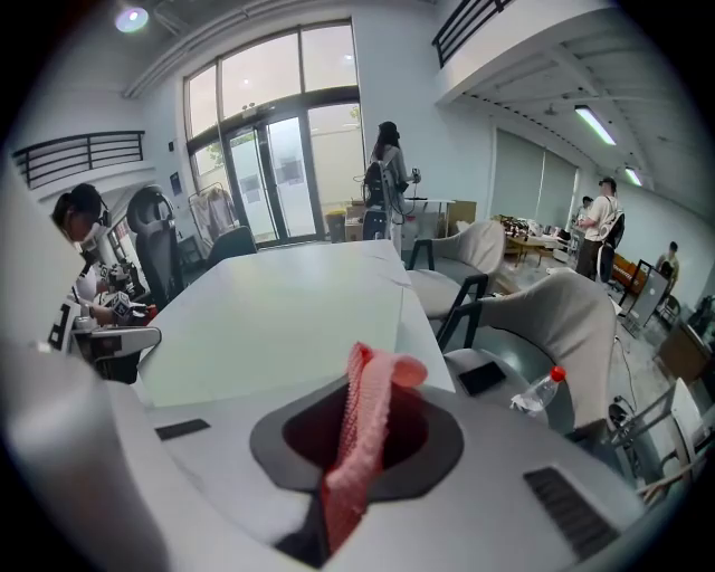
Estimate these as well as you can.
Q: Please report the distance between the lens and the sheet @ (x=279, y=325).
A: 26.4 cm
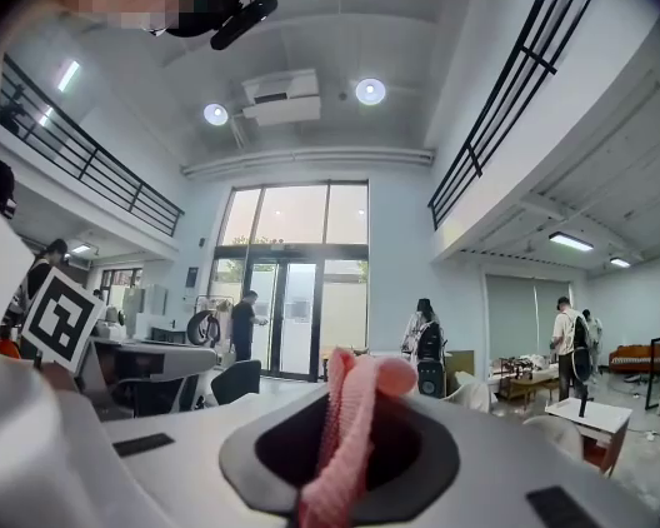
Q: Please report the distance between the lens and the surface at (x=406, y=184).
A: 399.6 cm
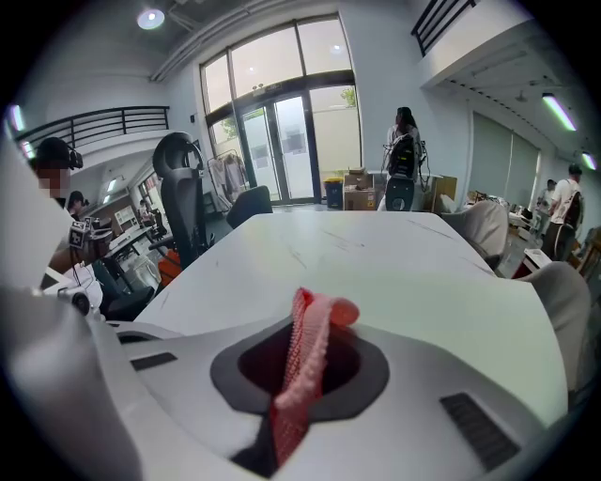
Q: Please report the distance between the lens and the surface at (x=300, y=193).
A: 321.8 cm
